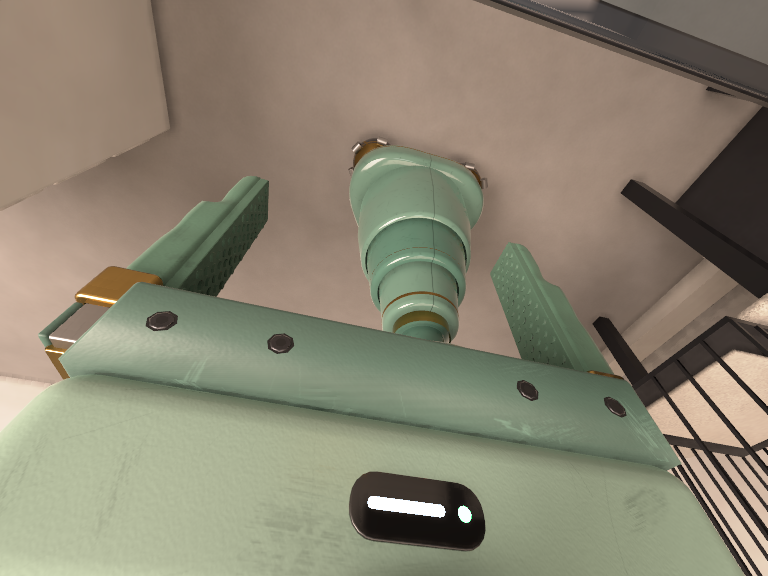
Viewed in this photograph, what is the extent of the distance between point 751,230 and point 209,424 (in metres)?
1.599

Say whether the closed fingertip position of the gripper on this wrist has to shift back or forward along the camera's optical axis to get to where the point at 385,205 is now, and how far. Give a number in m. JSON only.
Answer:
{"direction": "forward", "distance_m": 0.728}

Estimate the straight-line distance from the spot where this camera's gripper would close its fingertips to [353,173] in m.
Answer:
0.970

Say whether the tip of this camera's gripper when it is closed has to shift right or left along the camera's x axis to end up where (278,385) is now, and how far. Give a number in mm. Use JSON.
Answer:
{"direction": "left", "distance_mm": 20}

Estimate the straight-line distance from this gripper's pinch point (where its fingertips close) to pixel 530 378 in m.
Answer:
0.098

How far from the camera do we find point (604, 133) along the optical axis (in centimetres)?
116.7

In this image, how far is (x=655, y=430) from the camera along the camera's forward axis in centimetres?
6.7

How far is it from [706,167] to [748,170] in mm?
151

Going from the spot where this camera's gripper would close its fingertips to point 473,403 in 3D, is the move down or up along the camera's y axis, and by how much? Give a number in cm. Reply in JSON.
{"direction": "down", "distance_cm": 4.8}

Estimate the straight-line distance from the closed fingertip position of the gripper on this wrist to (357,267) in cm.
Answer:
144.4

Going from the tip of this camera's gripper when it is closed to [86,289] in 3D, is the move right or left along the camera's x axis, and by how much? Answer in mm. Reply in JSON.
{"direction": "left", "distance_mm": 66}

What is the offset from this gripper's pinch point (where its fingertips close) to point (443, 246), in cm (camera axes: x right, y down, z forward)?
(14.0, -7.3, 62.0)

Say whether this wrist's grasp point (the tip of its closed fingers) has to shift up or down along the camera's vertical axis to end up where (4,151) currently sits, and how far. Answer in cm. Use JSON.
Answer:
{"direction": "up", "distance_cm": 25.7}

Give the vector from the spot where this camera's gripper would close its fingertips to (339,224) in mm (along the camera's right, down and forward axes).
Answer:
(-202, -258, 1287)

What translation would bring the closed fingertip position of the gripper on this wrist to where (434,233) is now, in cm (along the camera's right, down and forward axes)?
(12.2, -10.8, 64.1)

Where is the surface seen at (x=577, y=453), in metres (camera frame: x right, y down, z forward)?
(0.036, 0.031, 0.060)

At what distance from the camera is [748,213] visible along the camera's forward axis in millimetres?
1068

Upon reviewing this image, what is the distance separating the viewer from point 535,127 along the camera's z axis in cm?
116.2

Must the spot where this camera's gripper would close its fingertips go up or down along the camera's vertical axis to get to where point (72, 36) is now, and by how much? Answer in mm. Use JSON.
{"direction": "up", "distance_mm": 566}

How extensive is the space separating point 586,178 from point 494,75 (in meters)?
0.554
